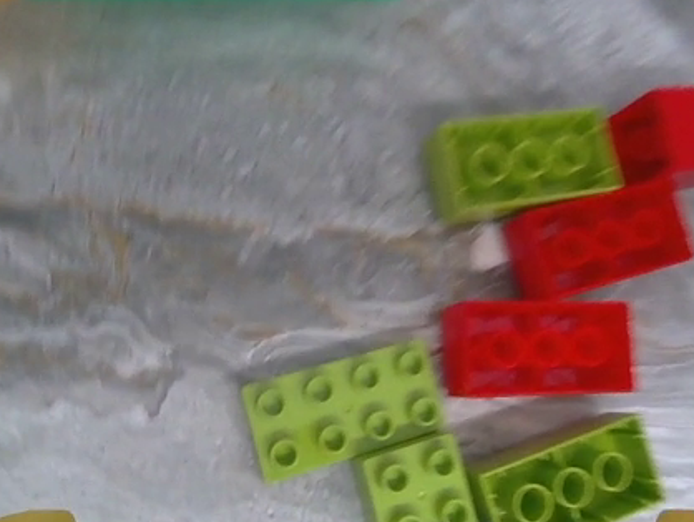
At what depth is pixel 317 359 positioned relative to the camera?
221 mm

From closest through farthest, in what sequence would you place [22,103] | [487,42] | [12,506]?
[12,506], [22,103], [487,42]

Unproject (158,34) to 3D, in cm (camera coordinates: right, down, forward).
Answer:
(-6.5, -7.8, 23.0)

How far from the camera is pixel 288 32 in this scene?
242 mm

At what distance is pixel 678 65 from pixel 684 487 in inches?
6.94

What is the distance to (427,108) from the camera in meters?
0.25

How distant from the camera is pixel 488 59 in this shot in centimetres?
26.0

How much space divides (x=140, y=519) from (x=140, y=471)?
0.01 m

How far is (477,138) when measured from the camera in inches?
9.16

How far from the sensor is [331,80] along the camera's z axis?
24.2 centimetres

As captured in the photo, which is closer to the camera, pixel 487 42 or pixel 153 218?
pixel 153 218

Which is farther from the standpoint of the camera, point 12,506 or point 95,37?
point 95,37

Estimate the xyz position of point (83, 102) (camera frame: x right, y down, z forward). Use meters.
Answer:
(-0.087, -0.052, 0.219)

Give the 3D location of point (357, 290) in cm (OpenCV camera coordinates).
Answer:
(0.4, 1.0, 22.9)

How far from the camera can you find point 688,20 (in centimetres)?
28.8

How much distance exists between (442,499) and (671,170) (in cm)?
14.3

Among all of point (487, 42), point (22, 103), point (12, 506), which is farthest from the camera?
point (487, 42)

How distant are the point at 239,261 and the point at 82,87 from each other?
7.8 cm

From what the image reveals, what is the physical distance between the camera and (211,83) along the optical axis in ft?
0.76

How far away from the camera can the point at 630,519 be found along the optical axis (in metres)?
0.24

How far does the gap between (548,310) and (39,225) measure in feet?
0.56

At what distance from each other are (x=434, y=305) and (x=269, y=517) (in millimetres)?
92
